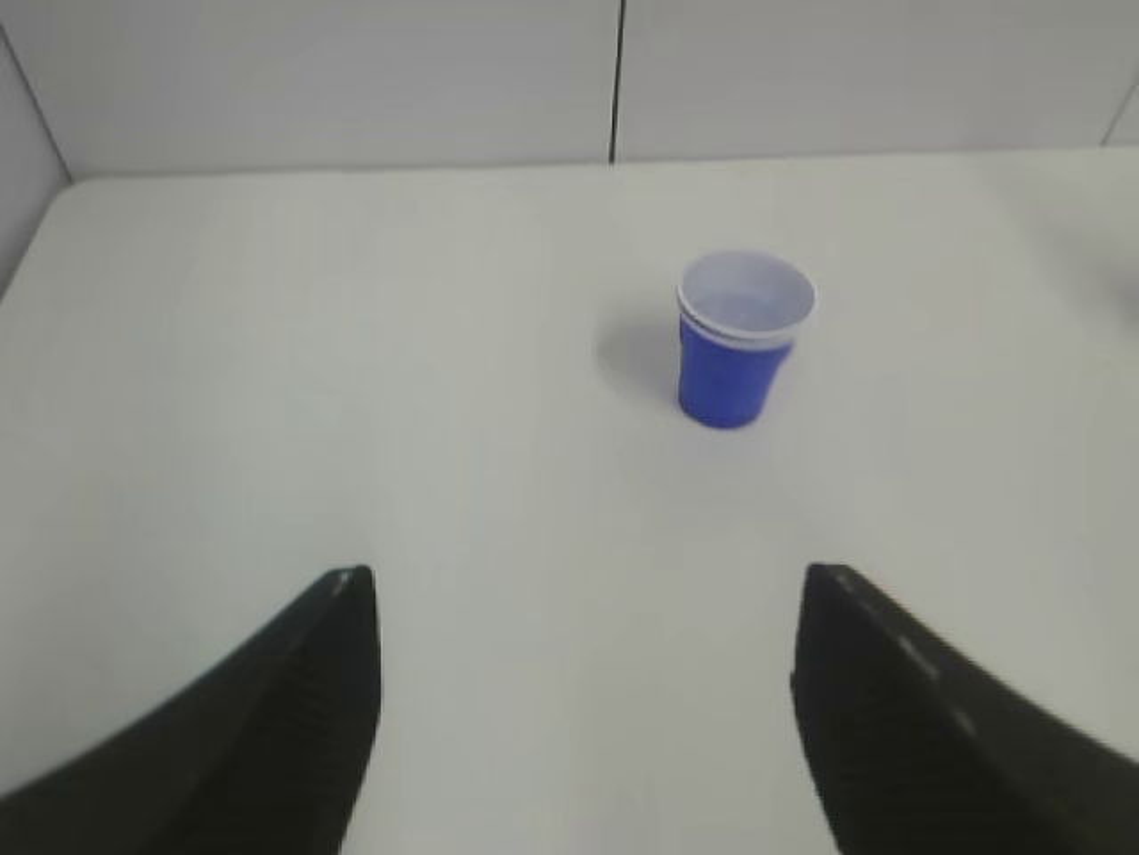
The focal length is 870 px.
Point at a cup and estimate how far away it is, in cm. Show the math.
Location: (744, 301)
Endpoints: (687, 413), (767, 254)
Size in the image = sqrt((767 - 687)^2 + (413 - 254)^2) = 178 px
Real size: about 9.4 cm
Depth = focal length * real size / size in the image = 870 * 9.4 / 178 = 45.9 cm
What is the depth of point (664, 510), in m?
0.44
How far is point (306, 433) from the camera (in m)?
0.47
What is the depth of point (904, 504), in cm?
44.7
